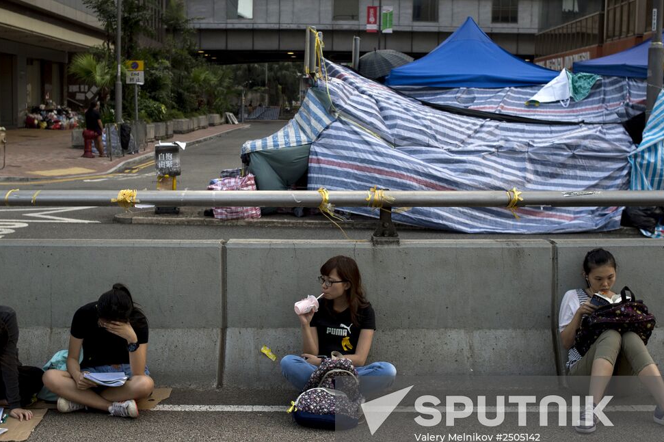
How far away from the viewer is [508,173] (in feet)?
43.5

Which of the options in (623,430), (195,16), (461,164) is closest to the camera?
(623,430)

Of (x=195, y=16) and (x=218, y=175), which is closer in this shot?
(x=218, y=175)

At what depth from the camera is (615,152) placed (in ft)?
44.5

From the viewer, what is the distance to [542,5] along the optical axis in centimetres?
4819

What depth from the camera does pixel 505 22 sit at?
214 ft

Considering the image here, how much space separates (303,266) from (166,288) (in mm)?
941

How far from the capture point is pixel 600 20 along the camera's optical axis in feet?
121

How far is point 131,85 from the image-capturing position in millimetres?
33281

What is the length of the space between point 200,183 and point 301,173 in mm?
7197

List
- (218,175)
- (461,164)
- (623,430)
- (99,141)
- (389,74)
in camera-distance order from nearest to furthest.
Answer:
1. (623,430)
2. (461,164)
3. (389,74)
4. (218,175)
5. (99,141)

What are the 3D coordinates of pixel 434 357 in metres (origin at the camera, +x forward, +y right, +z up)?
(6.27, 0.69, -0.92)

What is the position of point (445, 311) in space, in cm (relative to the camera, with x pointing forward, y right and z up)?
(630, 77, -61)

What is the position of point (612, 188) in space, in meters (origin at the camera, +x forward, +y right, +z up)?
(13.16, 3.97, 0.47)

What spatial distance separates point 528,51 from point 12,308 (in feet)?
210

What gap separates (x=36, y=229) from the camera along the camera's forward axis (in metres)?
13.1

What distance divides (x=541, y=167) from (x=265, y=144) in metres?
4.07

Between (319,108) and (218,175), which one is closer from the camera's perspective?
(319,108)

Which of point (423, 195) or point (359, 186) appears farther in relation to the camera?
point (359, 186)

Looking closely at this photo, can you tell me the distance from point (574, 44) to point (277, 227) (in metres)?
30.7

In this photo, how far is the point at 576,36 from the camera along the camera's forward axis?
40601mm

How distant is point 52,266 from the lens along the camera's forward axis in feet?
20.1

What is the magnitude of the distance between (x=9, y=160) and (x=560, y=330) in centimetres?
2172
